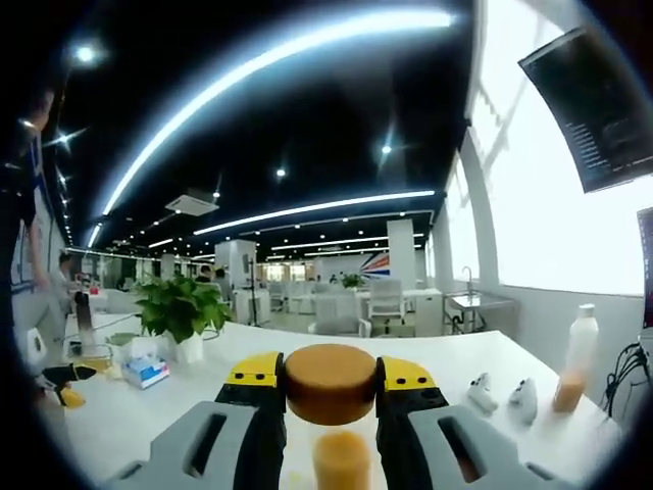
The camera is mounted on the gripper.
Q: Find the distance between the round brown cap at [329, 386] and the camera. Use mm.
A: 76
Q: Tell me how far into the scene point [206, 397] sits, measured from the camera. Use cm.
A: 38.4
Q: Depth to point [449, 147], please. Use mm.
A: 2694
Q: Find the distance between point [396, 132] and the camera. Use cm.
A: 250.0
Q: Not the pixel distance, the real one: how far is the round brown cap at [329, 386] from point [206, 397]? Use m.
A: 0.547
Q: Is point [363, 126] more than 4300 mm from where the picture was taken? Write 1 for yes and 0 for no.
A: 0
